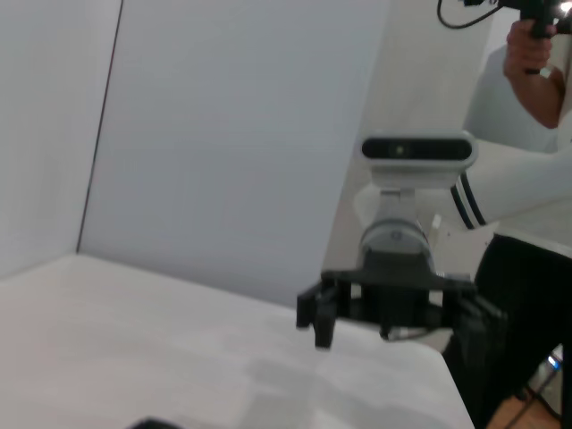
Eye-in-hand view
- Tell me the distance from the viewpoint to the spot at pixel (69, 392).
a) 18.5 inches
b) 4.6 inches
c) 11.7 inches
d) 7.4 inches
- a)
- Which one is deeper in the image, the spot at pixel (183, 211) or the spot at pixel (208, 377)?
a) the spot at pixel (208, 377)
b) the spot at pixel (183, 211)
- b)
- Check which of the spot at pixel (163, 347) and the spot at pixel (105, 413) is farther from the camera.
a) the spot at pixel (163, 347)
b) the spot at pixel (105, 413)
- a)
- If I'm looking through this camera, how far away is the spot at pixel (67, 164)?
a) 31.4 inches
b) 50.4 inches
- a)
